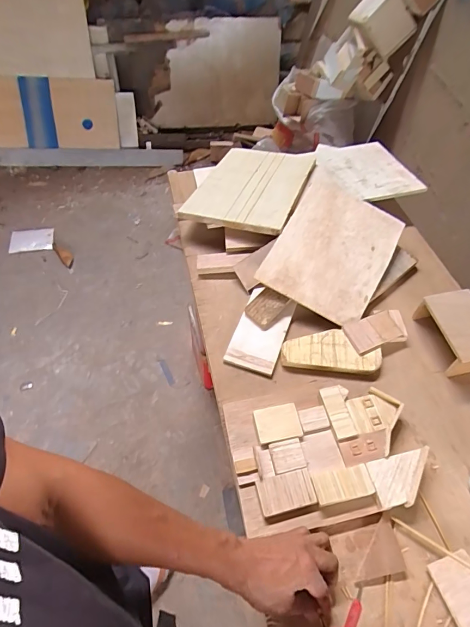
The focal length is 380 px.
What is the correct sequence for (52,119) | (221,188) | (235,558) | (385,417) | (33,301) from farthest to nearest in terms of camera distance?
(52,119)
(33,301)
(221,188)
(385,417)
(235,558)

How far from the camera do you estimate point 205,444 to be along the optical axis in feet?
4.436

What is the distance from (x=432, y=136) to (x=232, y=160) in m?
0.665

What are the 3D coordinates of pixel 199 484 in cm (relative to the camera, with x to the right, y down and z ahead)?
(-11.7, 56.2, 128.3)

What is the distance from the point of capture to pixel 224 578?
41.6cm

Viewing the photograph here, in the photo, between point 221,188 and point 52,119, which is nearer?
point 221,188

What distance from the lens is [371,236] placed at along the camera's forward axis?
2.466ft

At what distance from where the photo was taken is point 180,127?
2.269 meters

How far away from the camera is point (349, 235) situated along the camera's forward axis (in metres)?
0.751

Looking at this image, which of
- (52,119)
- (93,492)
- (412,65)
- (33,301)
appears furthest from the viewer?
(52,119)

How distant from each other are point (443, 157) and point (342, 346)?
0.781m

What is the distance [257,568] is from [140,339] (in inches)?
48.54

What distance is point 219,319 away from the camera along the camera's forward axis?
2.371 ft

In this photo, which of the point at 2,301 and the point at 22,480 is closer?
the point at 22,480

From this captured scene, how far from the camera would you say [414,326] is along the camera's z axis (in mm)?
705

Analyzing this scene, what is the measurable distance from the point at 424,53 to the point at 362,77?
0.197 meters

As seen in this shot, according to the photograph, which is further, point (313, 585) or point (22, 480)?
point (313, 585)

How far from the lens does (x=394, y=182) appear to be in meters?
0.843

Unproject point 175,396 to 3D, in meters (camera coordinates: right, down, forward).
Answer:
(-0.223, 0.308, 1.450)

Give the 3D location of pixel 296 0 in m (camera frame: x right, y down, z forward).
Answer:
(0.357, -1.811, 2.153)

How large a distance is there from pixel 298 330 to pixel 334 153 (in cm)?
53.2

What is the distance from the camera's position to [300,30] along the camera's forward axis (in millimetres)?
2051

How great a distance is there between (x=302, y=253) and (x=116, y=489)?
0.519m
